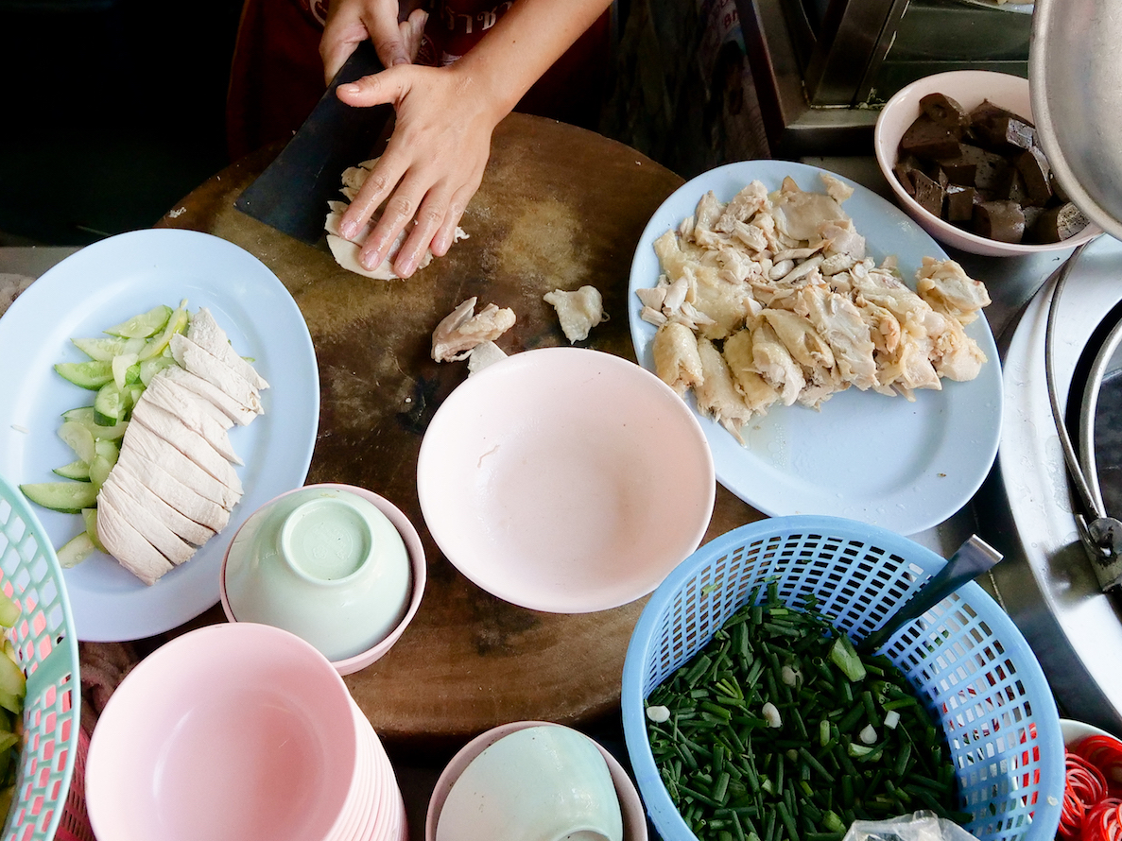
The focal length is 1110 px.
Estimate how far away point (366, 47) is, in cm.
78.5
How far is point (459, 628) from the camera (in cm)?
60.8
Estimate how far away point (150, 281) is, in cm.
72.1
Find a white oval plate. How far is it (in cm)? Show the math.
Location: (43, 397)
Edges: (93, 638), (176, 231)
Apparent size = √((176 − 93)² + (638 − 231)²) = 415 px
Real size ≈ 25.7 cm
Depth = focal length × real size / apparent size = 1110 × 25.7 / 415 = 68.7 cm
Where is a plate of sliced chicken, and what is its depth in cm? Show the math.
Location: (146, 418)
Edges: (109, 638), (176, 234)
Apparent size = √((176 − 109)² + (638 − 234)²) = 410 px
Real size ≈ 24.6 cm
Depth = focal length × real size / apparent size = 1110 × 24.6 / 410 = 66.6 cm
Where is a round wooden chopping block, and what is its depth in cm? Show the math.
Location: (396, 397)
Edges: (471, 733), (495, 128)
Apparent size = √((495 − 471)² + (733 − 128)²) = 605 px
Real size ≈ 38.9 cm
Depth = focal length × real size / apparent size = 1110 × 38.9 / 605 = 71.4 cm
